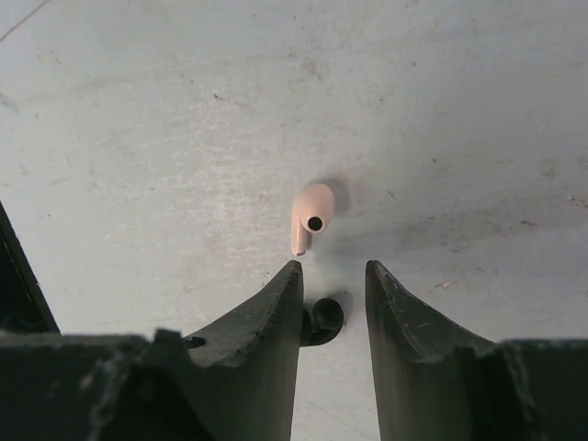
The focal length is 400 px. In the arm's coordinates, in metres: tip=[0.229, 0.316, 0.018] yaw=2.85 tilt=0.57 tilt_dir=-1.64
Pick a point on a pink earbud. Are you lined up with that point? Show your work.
Pink earbud: pixel (311, 213)
Spot straight below the gripper: (336, 256)
Gap right in the picture ≈ -0.007 m
Gap up in the picture ≈ 0.022 m
Picture right, in the arm's axes = (cos(yaw), sin(yaw)) = (cos(2.85), sin(2.85)) = (-0.958, 0.287)
Picture up, in the arm's axes = (-sin(yaw), cos(yaw)) = (-0.287, -0.958)
Move = gap right * picture right + gap up * picture up = -0.007 * (-0.958, 0.287) + 0.022 * (-0.287, -0.958) = (0.000, -0.023) m
Goal = tip + move = (0.229, 0.316) + (0.000, -0.023) = (0.229, 0.293) m
Length of the move = sqrt(0.000^2 + (-0.023)^2) = 0.023 m
Lined up (within 0.02 m)? 0.023 >= 0.02, so no
